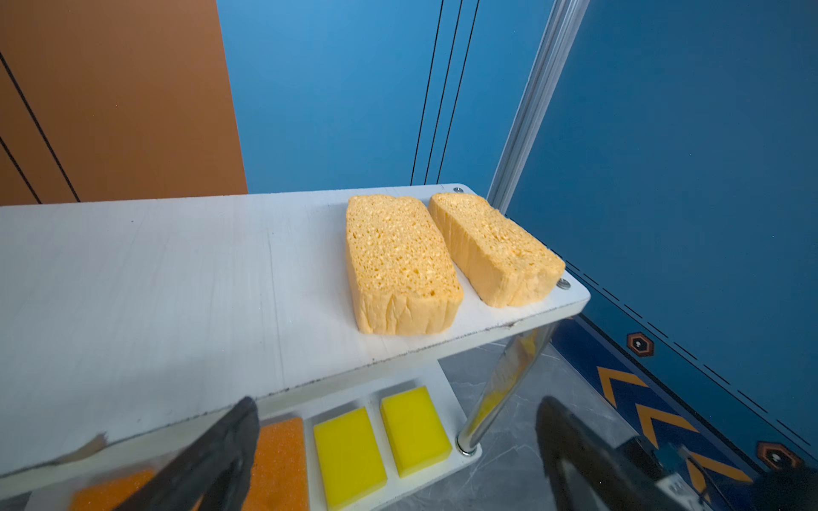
[request] Ignoring left-right and up-down, how far ahead of the fingers along the approach axis is the sponge at column 419, row 440?
[A] 16.6 centimeters [B] 9.7 centimeters
[reply] [A] 16.6 centimeters
[request] In the gripper's own coordinates, how far up or down is the sponge at column 419, row 440 from its approach axis?
[A] down: 28.3 centimeters [B] up: 28.3 centimeters
[reply] [A] down: 28.3 centimeters
[request] left or right of the jaws: the sponge at column 419, row 440
[A] left [B] right
[reply] [B] right
